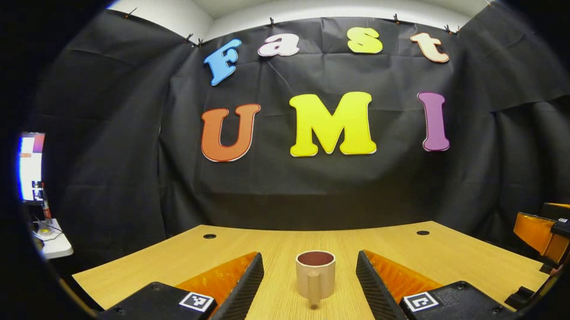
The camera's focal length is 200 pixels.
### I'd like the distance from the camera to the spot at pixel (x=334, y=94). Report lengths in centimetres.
69.8 cm

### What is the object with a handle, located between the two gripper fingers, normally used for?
Holding drinks

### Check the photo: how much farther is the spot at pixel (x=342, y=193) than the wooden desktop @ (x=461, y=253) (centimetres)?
38.6 cm

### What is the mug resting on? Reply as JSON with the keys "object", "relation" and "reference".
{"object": "mug", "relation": "on", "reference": "wooden table"}

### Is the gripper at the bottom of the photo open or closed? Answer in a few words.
It is open

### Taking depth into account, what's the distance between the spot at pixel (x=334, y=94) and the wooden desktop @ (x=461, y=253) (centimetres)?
75.0 cm

